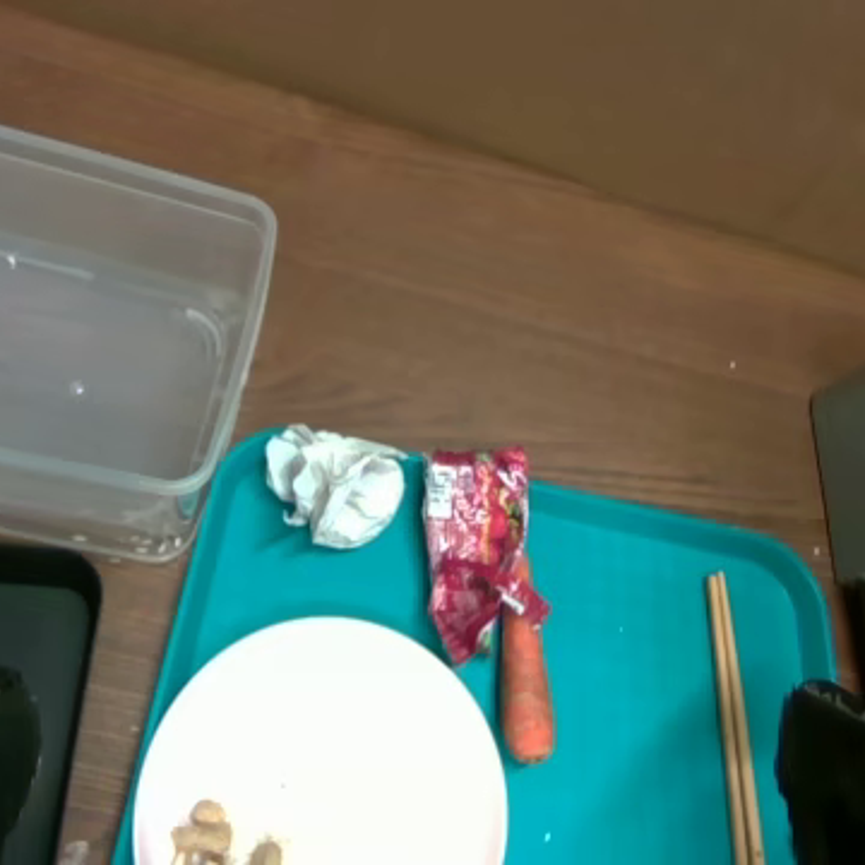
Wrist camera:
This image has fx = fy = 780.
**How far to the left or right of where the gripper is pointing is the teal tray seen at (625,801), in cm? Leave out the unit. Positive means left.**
-12.4

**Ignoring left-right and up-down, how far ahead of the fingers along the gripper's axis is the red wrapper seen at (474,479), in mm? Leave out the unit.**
346

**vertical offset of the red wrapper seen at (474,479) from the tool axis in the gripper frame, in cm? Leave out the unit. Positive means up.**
-16.2

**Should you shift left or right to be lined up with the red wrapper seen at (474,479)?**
right

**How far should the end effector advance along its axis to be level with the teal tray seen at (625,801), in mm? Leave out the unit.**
236

